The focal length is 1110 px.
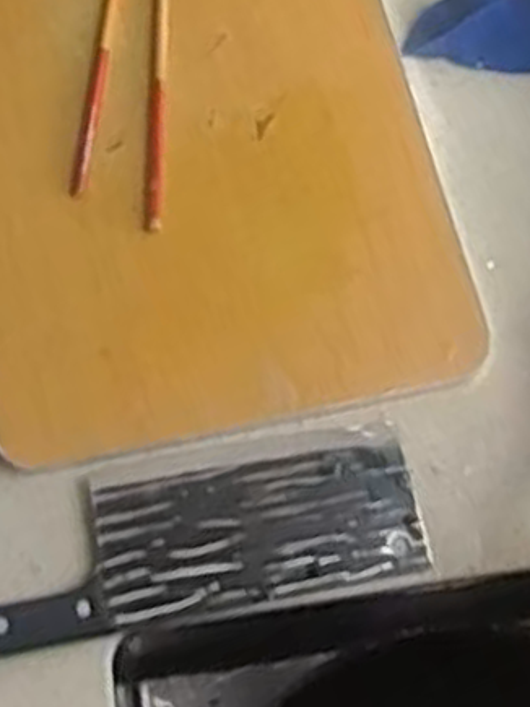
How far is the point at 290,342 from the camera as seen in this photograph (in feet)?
2.168

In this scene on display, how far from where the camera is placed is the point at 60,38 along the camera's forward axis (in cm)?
70.0

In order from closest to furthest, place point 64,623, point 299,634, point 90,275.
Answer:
point 64,623 → point 90,275 → point 299,634

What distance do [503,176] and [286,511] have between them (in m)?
0.263

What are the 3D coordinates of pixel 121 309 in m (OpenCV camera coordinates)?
(-0.085, -0.026, 0.651)

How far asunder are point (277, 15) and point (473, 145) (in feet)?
0.518

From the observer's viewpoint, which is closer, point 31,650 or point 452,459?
point 31,650

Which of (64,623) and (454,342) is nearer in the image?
(64,623)

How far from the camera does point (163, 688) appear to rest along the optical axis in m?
0.804

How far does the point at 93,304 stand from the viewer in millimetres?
651

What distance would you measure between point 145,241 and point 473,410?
0.222 metres

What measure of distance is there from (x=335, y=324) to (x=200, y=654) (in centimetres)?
28.4

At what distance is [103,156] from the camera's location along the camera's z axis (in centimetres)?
68.0

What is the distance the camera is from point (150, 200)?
67.0 centimetres

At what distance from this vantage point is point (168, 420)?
0.637m

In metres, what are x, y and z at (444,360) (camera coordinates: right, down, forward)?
(0.107, 0.003, 0.665)

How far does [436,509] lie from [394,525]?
0.094 feet

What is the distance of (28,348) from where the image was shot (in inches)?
25.29

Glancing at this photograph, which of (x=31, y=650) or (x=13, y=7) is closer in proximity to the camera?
(x=31, y=650)

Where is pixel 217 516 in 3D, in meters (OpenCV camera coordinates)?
(-0.027, 0.090, 0.627)

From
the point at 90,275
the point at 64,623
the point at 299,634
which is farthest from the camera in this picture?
the point at 299,634

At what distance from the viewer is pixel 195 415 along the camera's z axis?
25.22 inches

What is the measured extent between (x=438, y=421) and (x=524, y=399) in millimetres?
56
